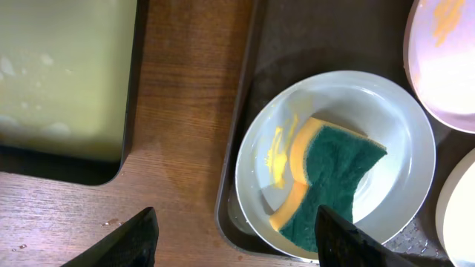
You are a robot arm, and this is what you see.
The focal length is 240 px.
- the sponge plate seen at (371,111) lateral offset (cm; positive means right): 12.9
- the sponge plate seen at (371,111) distance from viewpoint (cm): 23.1
